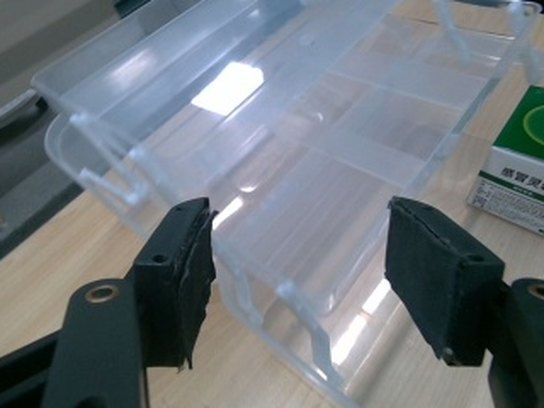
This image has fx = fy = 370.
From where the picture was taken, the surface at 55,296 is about 0.364 m away.
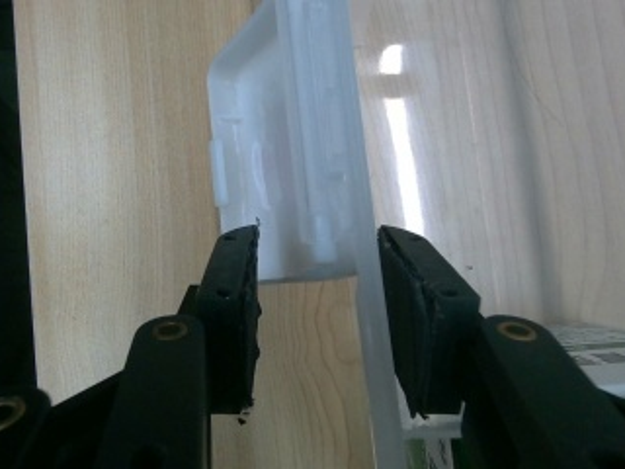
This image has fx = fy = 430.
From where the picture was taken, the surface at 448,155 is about 0.177 m away.
